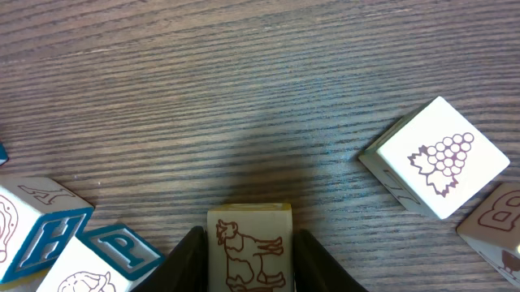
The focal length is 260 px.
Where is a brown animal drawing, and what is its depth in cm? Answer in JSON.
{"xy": [249, 253], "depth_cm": 8.3}
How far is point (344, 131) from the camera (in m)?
0.121
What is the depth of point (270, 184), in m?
0.122
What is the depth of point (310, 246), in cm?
7.7
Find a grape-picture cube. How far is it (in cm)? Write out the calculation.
Location: (439, 158)
Edge pixels: (395, 197), (471, 124)
Size in pixels = √((471 − 395)² + (197 − 124)²) = 105 px
Real size ≈ 3.8 cm
Depth = focal length × real size / size in pixels = 260 × 3.8 / 105 = 9.4 cm
